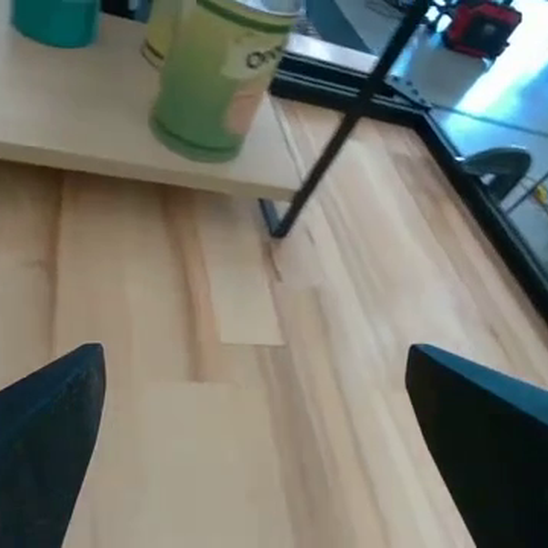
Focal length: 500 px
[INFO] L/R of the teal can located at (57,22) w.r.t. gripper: Left
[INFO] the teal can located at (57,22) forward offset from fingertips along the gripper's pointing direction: 29.4 cm
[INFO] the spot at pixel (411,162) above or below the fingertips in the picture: Above
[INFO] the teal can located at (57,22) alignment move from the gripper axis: 12.5 cm left, 10.3 cm up
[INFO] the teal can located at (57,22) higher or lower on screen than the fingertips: Higher
